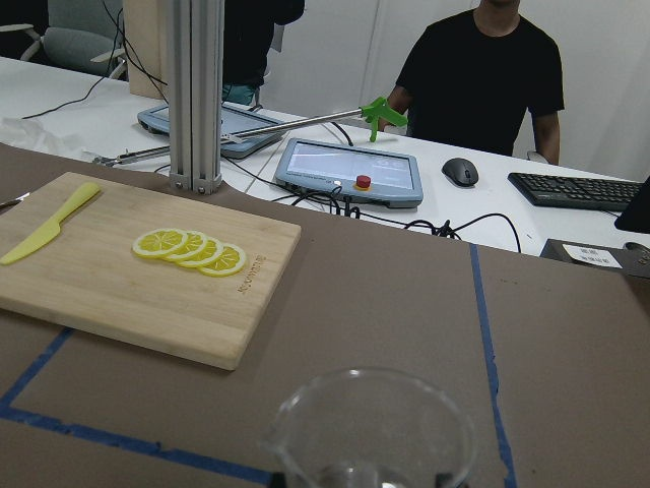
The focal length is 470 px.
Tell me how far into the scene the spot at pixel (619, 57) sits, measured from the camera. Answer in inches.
Maybe 86.6 inches.
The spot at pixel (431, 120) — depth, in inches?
Approximately 66.0 inches.
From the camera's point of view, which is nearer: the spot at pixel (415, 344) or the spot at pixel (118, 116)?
The closer one is the spot at pixel (415, 344).
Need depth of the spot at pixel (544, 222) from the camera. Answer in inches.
About 38.7 inches.
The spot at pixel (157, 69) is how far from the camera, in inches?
Close to 48.8 inches.
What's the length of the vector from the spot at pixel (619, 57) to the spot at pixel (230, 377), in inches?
Estimated: 98.9 inches.
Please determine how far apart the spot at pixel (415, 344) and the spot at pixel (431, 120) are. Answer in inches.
About 52.8 inches, straight-line.
